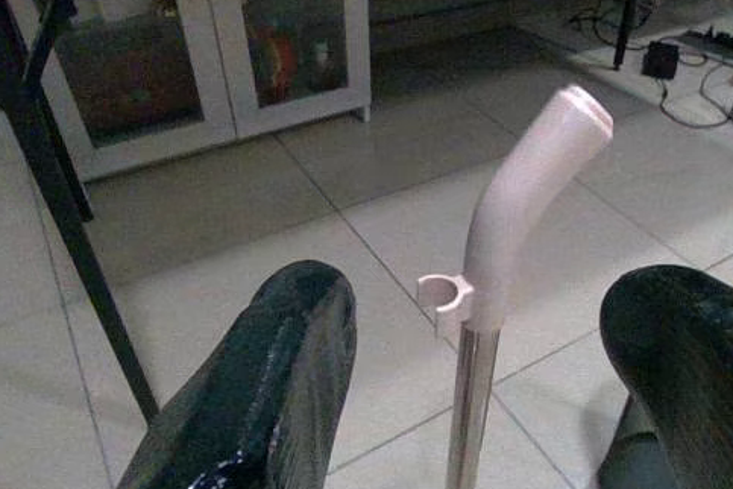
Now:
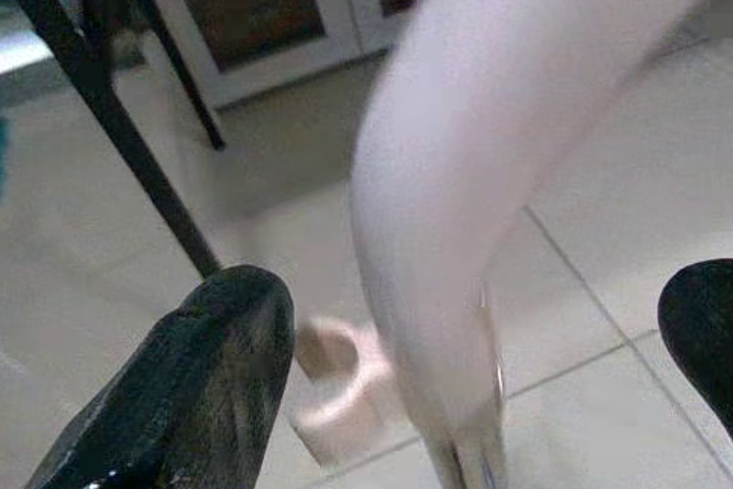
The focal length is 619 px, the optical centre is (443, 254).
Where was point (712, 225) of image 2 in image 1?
[546, 291]
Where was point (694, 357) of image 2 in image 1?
on the gripper
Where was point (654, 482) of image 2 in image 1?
out of view
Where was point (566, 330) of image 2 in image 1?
[436, 380]
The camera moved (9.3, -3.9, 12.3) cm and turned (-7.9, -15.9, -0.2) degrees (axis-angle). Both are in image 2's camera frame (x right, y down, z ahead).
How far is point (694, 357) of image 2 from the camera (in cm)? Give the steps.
Match in image 1: it moves with the camera, so can't triangulate
Depth ~ 9.4 cm
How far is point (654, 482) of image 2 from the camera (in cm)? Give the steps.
Match in image 1: out of view, so can't triangulate
Depth ~ 70.1 cm
